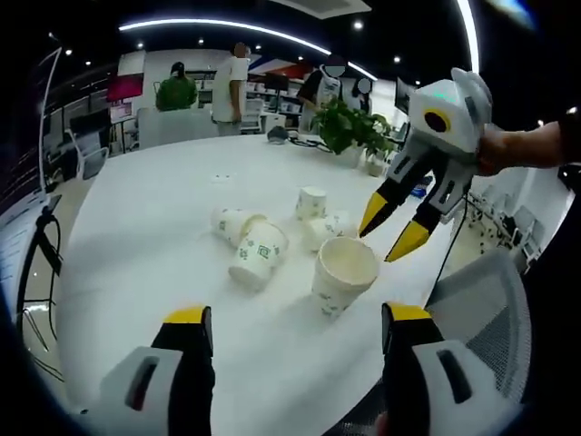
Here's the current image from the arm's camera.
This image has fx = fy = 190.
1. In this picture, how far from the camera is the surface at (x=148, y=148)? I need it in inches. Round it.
About 30 in
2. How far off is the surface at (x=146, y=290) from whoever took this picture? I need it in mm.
About 214 mm
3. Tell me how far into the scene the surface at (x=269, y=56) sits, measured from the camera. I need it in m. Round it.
About 4.08 m
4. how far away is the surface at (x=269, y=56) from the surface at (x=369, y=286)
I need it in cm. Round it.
About 619 cm
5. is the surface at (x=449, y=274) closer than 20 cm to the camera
Nope
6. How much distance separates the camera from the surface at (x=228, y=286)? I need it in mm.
About 263 mm
